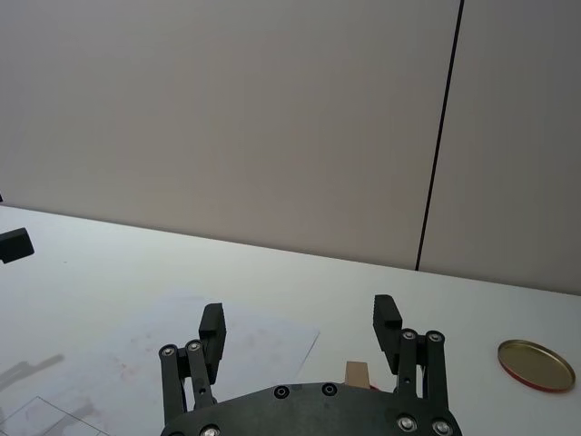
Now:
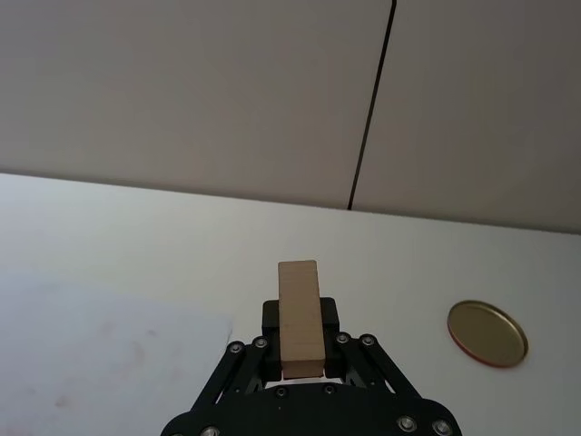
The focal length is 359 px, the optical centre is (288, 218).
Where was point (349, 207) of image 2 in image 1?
[416, 268]
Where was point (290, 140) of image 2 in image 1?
[368, 212]
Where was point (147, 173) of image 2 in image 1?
[261, 235]
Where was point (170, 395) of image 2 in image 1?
[273, 367]
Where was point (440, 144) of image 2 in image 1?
[489, 217]
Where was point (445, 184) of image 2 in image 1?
[499, 251]
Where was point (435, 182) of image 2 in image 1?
[489, 248]
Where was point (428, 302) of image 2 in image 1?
[481, 338]
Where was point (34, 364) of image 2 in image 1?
[188, 338]
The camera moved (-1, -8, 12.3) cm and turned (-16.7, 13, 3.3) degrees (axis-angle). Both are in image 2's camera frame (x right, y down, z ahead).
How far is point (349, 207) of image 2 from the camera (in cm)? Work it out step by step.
In image 1: (416, 268)
Lens distortion: small
Corrected for the turn = (416, 268) rotated by (16.7, -13, -3.3) degrees = (329, 158)
Disparity in y = 158 - 207 = -49 px
Pixels from centre = 158 - 218 = -60 px
Depth = (focal length * move down - pixels from centre * move ahead) / disparity = (359 * (-8) - (-60) * 12.3) / (-49) = (-2872 - (-738)) / (-49) = -2134 / (-49) = 43.6 cm
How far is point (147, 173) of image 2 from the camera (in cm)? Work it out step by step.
In image 1: (261, 235)
Lens distortion: small
Corrected for the turn = (261, 235) rotated by (16.7, -13, -3.3) degrees = (171, 131)
Disparity in y = 131 - 173 = -42 px
Pixels from centre = 131 - 218 = -87 px
Depth = (focal length * move down - pixels from centre * move ahead) / disparity = (359 * (-8) - (-87) * 12.3) / (-42) = (-2872 - (-1070.1)) / (-42) = -1801.9 / (-42) = 42.9 cm
